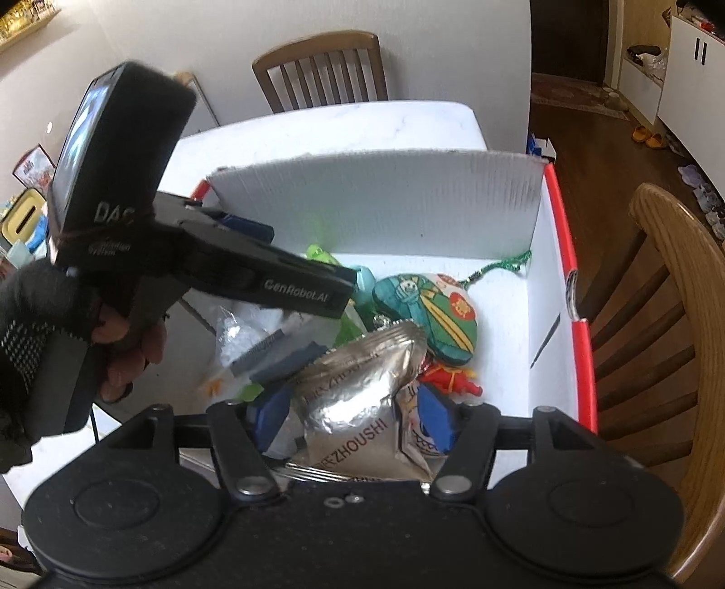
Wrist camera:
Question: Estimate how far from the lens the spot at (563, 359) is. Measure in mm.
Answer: 142 mm.

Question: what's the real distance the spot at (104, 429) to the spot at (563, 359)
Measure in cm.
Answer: 40.7 cm or so.

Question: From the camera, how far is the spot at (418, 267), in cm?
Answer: 28.9 cm, roughly.

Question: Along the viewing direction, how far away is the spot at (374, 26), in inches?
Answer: Its depth is about 32.6 in.

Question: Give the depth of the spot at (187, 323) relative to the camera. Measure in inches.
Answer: The spot at (187, 323) sits about 10.1 in away.

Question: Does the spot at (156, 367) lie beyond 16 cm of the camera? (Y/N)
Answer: Y

